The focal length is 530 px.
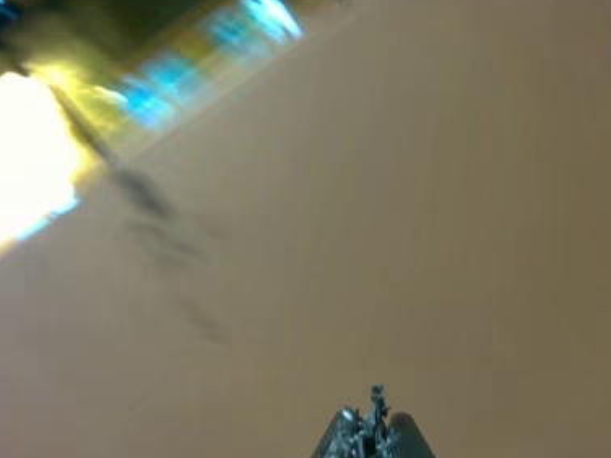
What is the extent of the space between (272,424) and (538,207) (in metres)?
0.44

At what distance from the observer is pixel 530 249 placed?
63.9cm

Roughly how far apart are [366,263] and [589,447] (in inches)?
16.48

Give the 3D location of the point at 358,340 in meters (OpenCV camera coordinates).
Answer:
(0.068, 0.141, 0.662)

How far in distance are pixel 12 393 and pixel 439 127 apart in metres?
0.60

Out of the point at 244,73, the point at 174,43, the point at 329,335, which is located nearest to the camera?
the point at 244,73

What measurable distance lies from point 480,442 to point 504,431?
0.04 m

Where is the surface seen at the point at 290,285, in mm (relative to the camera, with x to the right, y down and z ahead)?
(-16, 69, 652)

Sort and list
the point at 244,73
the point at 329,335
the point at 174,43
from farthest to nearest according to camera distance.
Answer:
1. the point at 174,43
2. the point at 329,335
3. the point at 244,73

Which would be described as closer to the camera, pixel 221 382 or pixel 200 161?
pixel 200 161

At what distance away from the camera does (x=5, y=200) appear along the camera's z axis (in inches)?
102.17

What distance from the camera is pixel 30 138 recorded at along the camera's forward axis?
2.55 metres

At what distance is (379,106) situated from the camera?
0.61m

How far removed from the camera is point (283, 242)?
64.3 centimetres

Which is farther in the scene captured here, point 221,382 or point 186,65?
point 186,65

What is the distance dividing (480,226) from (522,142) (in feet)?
0.38

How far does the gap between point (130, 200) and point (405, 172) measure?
319mm

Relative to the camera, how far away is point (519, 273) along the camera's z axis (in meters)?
0.64

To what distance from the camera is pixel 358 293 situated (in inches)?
25.67

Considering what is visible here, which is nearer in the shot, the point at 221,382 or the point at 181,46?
the point at 221,382

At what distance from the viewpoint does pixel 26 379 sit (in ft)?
2.22

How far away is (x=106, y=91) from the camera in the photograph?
252.3cm

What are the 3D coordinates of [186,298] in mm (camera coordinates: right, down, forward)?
(-139, 83, 657)
